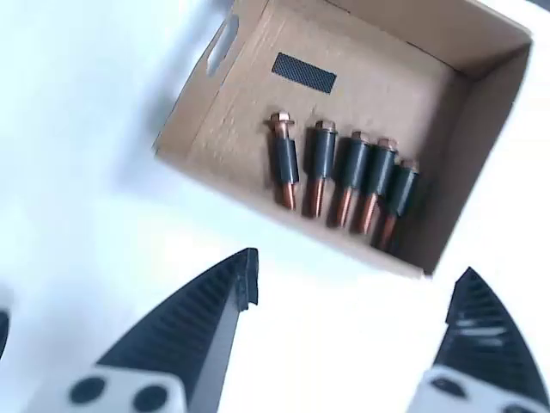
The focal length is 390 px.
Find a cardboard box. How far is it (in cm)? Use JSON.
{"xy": [428, 70], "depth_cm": 30.9}
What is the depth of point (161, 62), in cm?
29.4
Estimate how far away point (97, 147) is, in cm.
28.5
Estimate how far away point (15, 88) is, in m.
0.283
